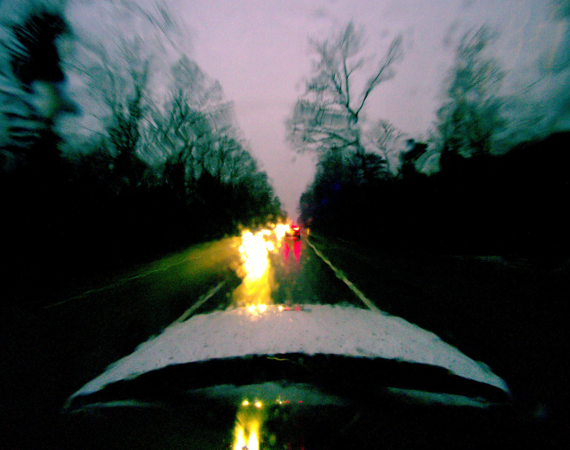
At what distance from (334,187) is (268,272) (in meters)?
25.7

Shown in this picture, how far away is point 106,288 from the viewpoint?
231 inches

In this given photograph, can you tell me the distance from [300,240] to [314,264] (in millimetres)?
13590

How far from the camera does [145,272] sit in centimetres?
768

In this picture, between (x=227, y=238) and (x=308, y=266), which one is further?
(x=227, y=238)

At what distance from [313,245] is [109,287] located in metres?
11.3

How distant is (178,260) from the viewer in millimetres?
10946

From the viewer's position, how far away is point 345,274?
638 centimetres

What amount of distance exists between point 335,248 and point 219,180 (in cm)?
3179

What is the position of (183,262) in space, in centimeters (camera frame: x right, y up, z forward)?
(-508, -182, 1023)

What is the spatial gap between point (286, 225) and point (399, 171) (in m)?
11.2

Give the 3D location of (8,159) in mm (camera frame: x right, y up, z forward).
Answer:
(-20574, 4622, 15617)

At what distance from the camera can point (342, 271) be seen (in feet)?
21.6

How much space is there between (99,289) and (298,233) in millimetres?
17045

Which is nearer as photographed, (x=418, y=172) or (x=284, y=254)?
(x=418, y=172)

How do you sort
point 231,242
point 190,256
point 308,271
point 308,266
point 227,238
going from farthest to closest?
point 227,238
point 231,242
point 190,256
point 308,266
point 308,271

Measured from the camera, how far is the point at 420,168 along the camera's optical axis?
1794 centimetres

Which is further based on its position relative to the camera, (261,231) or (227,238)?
(227,238)

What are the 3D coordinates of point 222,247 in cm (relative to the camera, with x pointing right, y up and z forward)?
(-504, -179, 1622)

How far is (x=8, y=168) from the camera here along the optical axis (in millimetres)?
15615

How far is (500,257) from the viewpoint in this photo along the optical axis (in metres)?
8.99

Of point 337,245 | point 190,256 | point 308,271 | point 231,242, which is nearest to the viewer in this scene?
point 308,271

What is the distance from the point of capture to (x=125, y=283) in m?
6.53
